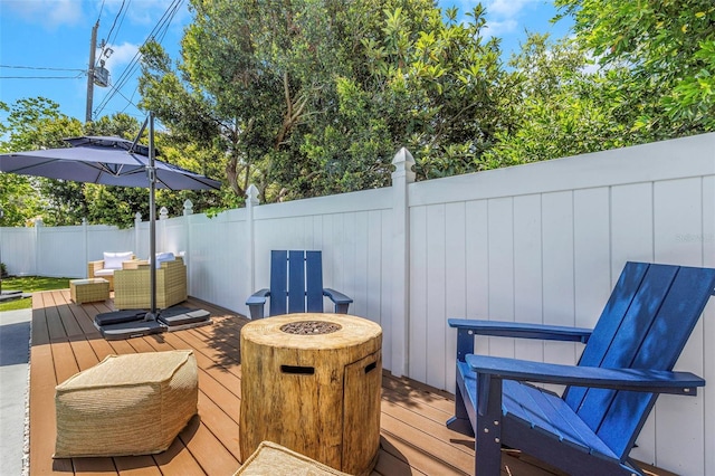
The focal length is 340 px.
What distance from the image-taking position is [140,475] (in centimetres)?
155

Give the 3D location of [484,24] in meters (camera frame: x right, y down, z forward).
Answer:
(1.22, -2.07, 3.32)

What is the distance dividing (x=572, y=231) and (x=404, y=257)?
1.11 meters

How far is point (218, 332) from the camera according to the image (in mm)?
3842

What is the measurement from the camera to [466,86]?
3.33 m

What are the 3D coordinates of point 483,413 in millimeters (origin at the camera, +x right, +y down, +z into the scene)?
(442, 619, 1207)

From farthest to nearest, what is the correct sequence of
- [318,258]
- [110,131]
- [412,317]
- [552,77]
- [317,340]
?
[110,131] > [552,77] > [318,258] > [412,317] > [317,340]

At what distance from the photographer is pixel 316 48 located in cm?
378

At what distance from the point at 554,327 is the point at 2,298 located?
8.55 meters

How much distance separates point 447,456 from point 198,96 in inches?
219

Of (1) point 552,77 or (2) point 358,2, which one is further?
(1) point 552,77

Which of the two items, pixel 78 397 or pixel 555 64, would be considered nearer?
pixel 78 397

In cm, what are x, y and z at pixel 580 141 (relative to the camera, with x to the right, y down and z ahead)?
(166, -72, 256)

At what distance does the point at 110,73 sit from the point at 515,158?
13.6m

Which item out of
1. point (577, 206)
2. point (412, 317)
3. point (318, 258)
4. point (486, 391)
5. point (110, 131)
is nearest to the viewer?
point (486, 391)

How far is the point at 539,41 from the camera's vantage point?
624cm

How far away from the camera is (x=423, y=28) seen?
12.1ft

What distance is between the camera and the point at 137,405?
165cm

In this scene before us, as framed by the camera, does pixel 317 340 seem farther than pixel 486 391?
Yes

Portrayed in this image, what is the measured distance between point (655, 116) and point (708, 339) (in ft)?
5.46

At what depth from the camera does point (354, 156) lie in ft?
11.5

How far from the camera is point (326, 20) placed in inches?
143

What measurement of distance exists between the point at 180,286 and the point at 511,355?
16.9 feet
